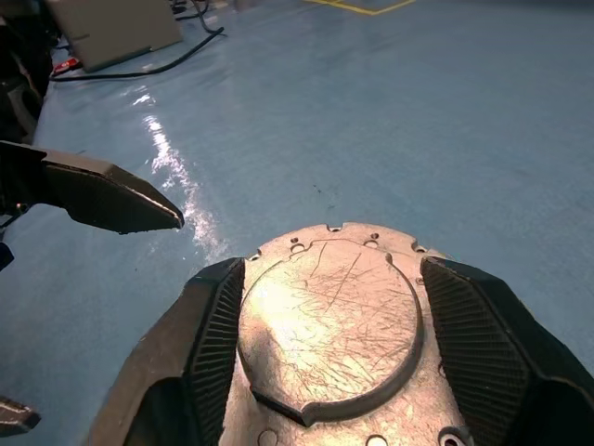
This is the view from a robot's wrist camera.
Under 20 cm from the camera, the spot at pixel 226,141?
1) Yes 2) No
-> 2
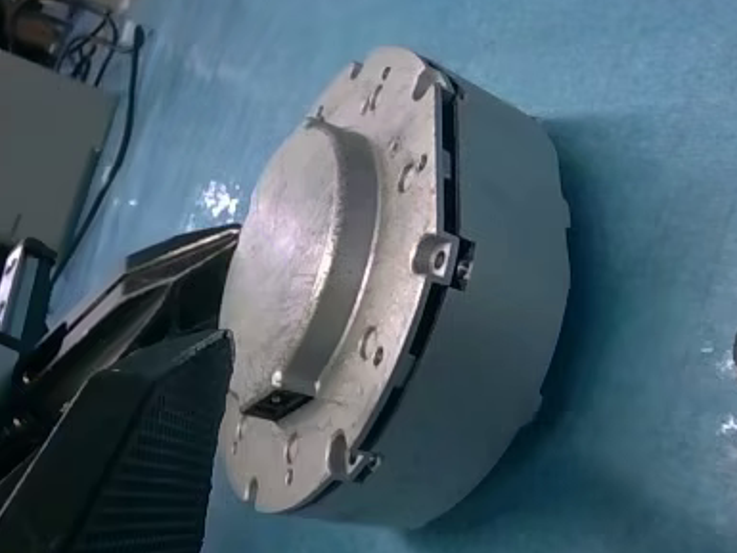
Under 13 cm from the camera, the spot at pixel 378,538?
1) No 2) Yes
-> 1
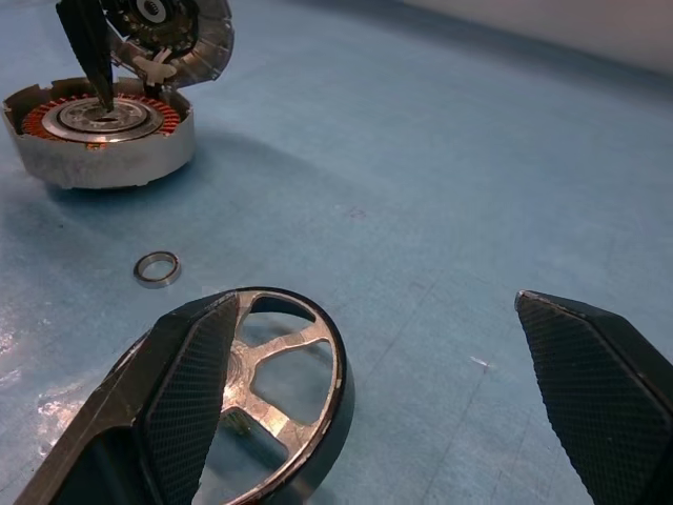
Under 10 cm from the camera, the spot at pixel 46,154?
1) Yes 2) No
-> 2
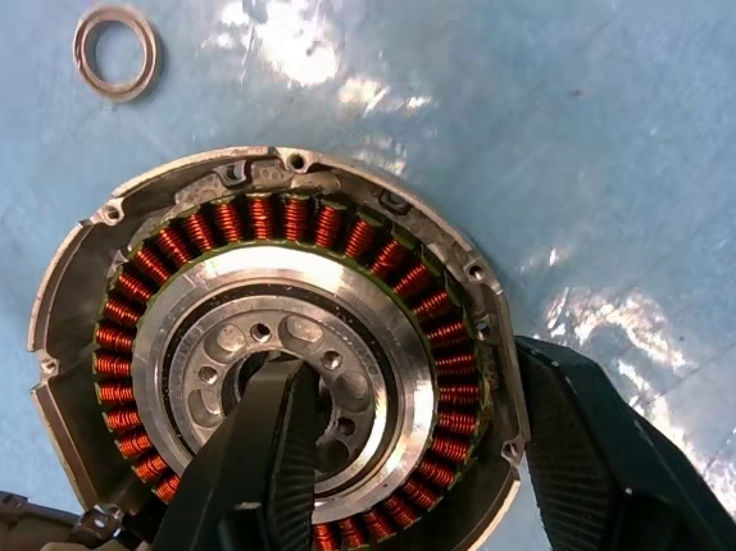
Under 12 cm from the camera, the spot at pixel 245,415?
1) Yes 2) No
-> 1
